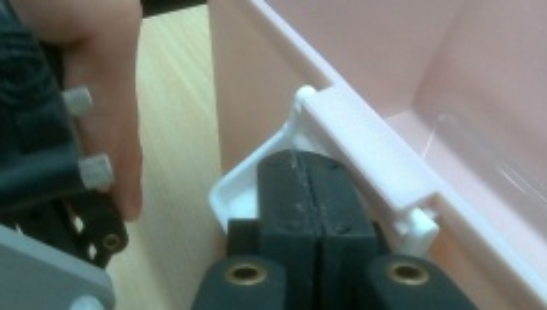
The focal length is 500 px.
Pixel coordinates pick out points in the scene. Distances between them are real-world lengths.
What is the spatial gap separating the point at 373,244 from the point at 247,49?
78 millimetres

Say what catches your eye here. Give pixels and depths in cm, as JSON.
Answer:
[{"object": "white latch", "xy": [364, 155], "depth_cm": 9.2}]

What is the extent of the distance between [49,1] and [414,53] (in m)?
0.211

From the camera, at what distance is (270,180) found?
0.099 meters

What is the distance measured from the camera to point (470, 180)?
25.7 centimetres

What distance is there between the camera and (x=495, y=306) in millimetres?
85

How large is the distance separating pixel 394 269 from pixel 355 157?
0.074 ft

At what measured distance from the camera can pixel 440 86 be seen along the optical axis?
28.1 cm

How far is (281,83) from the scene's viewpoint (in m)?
0.130

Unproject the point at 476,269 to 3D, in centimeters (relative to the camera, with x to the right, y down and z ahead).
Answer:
(3.4, 1.9, 8.5)

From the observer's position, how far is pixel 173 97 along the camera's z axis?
29.1cm

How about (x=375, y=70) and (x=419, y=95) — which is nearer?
(x=375, y=70)

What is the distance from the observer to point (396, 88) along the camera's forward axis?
10.74 inches

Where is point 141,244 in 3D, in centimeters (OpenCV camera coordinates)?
(-6.0, 4.0, 22.2)

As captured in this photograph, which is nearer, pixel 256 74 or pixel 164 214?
pixel 256 74

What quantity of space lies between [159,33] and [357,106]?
0.262m

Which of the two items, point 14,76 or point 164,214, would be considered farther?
point 164,214

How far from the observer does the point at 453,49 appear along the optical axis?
267 millimetres
